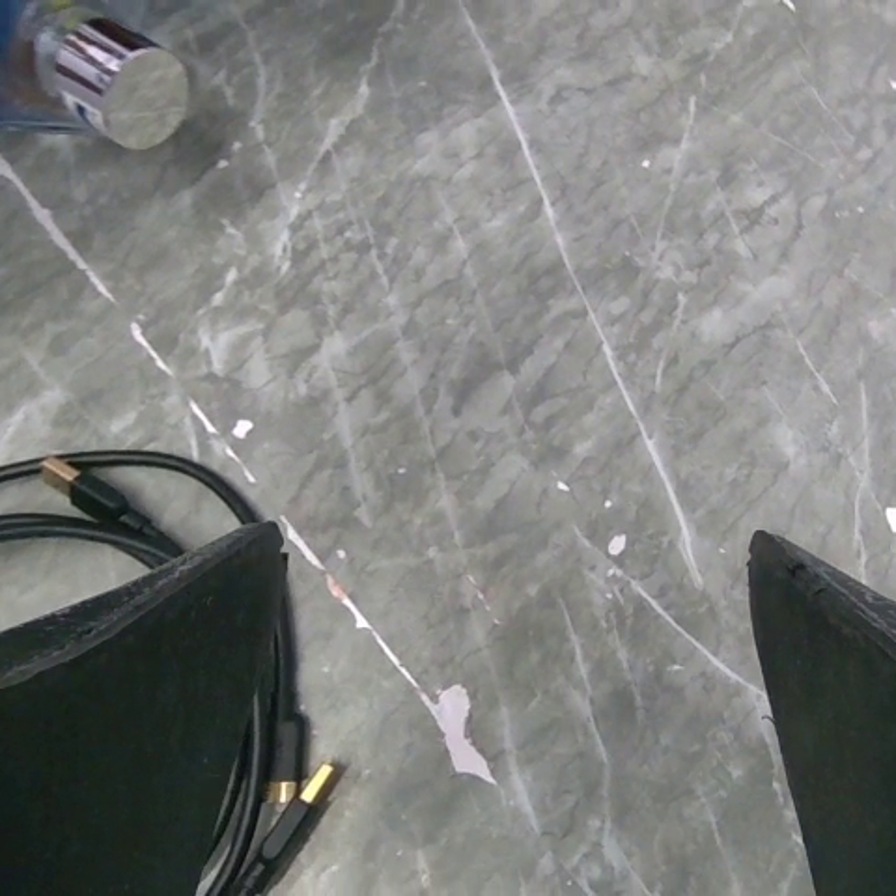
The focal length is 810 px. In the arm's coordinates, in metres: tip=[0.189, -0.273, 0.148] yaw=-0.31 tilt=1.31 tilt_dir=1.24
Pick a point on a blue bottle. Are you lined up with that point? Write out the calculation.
Blue bottle: pixel (28, 64)
Going straight down, the gripper lands at: (489, 668)
Offset right in the picture ≈ -0.155 m
Offset up in the picture ≈ 0.167 m
Picture right, in the arm's axes = (cos(yaw), sin(yaw)) = (cos(-0.31), sin(-0.31)) = (0.952, -0.305)
Picture up, in the arm's axes = (-sin(yaw), cos(yaw)) = (0.305, 0.952)
Move = offset right · picture right + offset up · picture up = -0.155 · (0.952, -0.305) + 0.167 · (0.305, 0.952) = (-0.097, 0.206) m
Target = tip + move = (0.189, -0.273) + (-0.097, 0.206) = (0.092, -0.067) m
Length of the move = √((-0.097)² + 0.206²) = 0.228 m
Lined up (within 0.02 m)? 0.228 ≥ 0.02, so no
